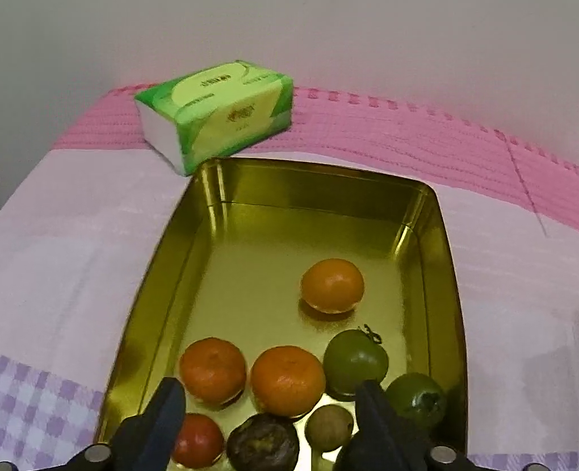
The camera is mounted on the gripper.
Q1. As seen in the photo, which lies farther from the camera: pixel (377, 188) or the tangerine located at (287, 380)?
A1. Pixel (377, 188).

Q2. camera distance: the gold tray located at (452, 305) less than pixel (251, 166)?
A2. Yes.

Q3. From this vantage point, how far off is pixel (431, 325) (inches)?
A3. 8.4 inches.

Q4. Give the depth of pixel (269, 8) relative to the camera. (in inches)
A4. 14.4 inches.

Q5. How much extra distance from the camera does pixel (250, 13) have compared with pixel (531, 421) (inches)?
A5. 7.9 inches.

